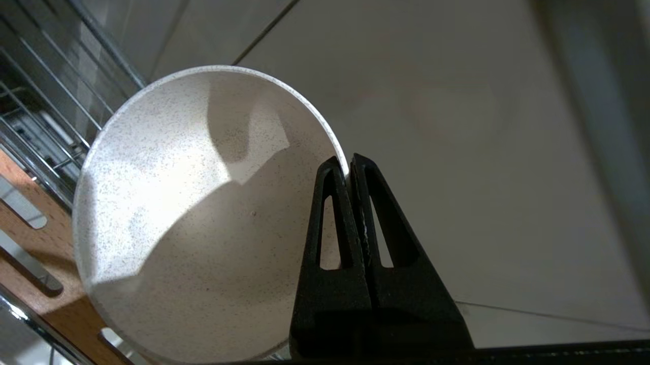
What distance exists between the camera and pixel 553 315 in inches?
11.06

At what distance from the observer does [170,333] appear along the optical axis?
137 millimetres

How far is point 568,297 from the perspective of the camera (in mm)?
259

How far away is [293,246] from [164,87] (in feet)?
0.312

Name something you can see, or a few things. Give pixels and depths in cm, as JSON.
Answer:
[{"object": "cream-white speckled bowl", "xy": [202, 217], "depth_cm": 17.9}]

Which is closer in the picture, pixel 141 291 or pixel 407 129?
pixel 141 291

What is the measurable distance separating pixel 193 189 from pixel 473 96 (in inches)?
6.85

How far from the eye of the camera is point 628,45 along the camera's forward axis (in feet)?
0.466

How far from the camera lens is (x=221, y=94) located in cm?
15.1

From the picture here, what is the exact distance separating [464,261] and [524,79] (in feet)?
0.595

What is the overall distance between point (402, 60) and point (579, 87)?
0.322ft

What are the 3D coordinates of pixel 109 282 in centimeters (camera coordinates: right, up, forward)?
(-9.3, -4.0, 14.3)

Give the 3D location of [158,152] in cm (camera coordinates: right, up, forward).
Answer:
(-8.2, 1.8, 16.2)

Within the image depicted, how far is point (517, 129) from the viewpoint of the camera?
19.8cm

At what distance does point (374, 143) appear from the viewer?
27.6 centimetres

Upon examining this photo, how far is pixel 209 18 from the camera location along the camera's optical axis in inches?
11.05

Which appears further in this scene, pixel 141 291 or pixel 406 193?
pixel 406 193

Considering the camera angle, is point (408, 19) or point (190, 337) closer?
point (190, 337)
